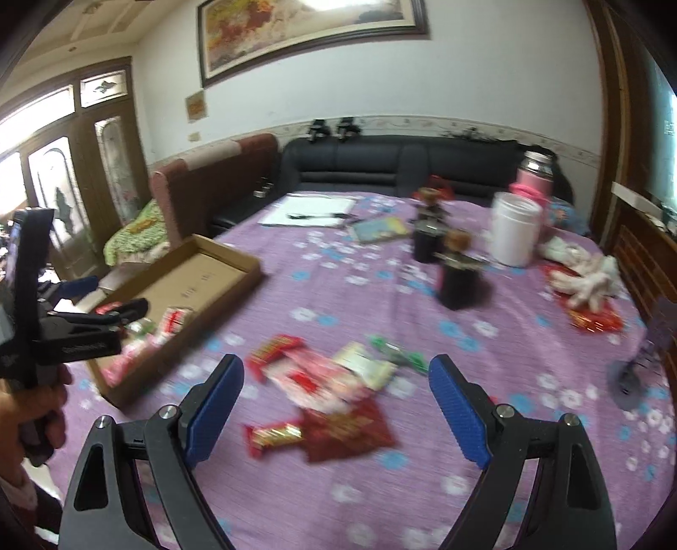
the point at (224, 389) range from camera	9.0 centimetres
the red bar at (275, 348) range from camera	26.1 centimetres
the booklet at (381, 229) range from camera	49.3 centimetres
